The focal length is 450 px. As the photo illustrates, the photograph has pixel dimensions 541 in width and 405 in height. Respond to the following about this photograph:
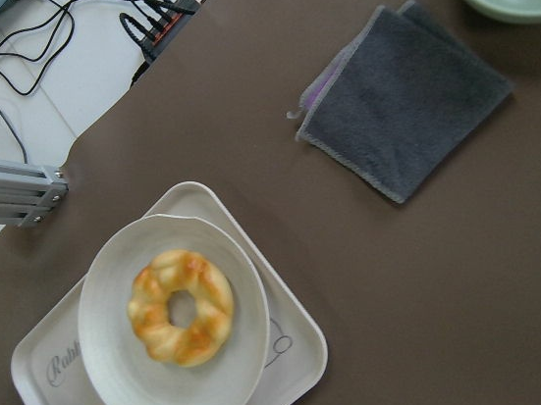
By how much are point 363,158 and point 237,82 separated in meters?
0.145

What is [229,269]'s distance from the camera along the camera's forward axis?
0.420 m

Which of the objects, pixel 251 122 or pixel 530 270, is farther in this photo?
pixel 251 122

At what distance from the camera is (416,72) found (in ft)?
1.202

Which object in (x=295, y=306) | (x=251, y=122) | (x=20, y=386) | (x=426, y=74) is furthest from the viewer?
(x=20, y=386)

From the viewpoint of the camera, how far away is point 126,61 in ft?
2.009

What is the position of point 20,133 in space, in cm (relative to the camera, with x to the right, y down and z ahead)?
(-37.2, -10.2, 67.7)

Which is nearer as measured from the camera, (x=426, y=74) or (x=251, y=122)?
(x=426, y=74)

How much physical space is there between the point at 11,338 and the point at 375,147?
450 mm

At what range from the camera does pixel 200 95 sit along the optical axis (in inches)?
17.53

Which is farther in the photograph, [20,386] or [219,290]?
[20,386]

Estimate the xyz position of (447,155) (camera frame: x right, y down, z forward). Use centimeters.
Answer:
(14.1, -3.8, 36.0)

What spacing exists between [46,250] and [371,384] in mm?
366

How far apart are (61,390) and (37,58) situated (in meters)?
0.471

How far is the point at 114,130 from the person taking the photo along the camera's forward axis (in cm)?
47.9

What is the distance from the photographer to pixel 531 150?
0.339m

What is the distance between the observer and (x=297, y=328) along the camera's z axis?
0.396m

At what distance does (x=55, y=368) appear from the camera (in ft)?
1.602

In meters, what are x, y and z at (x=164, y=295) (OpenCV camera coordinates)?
(-0.098, 0.086, 0.421)

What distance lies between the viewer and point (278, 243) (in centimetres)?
40.9

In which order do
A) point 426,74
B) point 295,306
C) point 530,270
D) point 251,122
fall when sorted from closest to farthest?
point 530,270 < point 426,74 < point 295,306 < point 251,122

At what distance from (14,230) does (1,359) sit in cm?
14.6

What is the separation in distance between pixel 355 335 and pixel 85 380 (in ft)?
0.944
